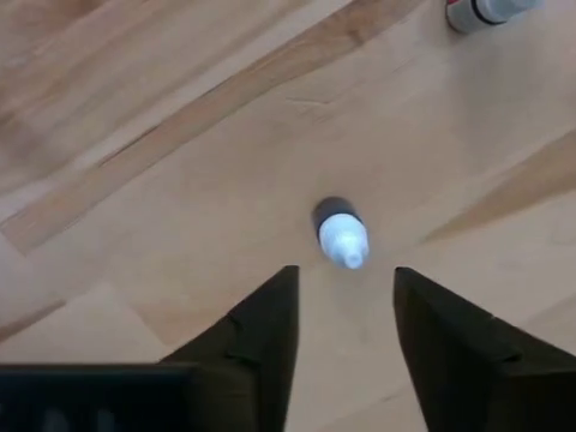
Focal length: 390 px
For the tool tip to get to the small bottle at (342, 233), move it 0 centimetres left, 0 centimetres up and 4 centimetres forward.
